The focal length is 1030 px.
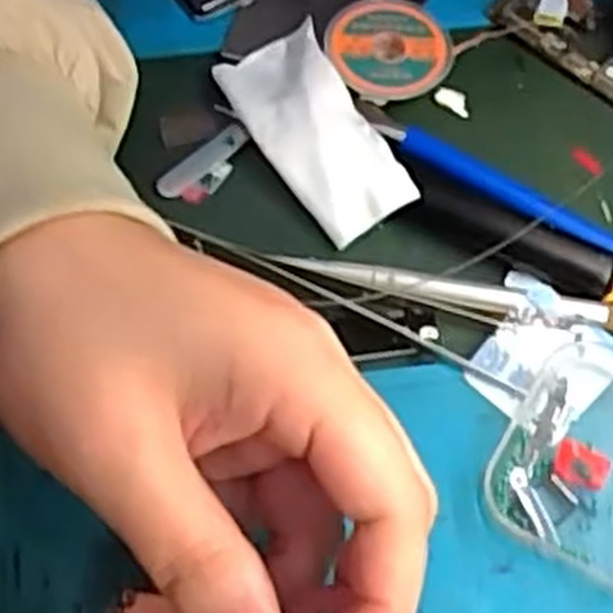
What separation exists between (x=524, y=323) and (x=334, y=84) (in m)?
0.108

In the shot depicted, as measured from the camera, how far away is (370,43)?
367mm

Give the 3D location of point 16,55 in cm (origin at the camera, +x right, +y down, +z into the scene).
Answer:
(-7.7, -6.7, 27.4)

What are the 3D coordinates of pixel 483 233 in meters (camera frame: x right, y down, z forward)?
(0.058, -0.024, 0.333)

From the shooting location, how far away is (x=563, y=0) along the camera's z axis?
0.388m

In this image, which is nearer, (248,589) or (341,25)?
(248,589)

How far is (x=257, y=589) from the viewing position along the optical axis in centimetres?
23.5

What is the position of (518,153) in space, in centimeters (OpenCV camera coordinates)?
(7.7, -5.6, 36.8)

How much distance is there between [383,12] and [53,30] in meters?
0.133

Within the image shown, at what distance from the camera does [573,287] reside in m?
0.325

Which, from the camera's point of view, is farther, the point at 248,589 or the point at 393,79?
the point at 393,79

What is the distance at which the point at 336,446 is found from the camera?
22.9cm

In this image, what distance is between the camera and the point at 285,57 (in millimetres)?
377

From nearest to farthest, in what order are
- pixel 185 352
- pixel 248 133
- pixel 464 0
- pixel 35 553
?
pixel 185 352 → pixel 35 553 → pixel 248 133 → pixel 464 0

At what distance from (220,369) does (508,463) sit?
114 mm

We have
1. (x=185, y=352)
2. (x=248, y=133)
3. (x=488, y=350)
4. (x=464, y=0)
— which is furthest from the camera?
(x=464, y=0)

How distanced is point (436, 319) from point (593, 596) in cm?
9.5

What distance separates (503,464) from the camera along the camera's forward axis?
30.7 cm

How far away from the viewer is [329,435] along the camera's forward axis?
229mm

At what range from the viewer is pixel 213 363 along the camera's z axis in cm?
23.0

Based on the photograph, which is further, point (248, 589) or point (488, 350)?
point (488, 350)

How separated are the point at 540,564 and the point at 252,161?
162mm

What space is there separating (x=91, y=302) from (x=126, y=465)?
0.037m
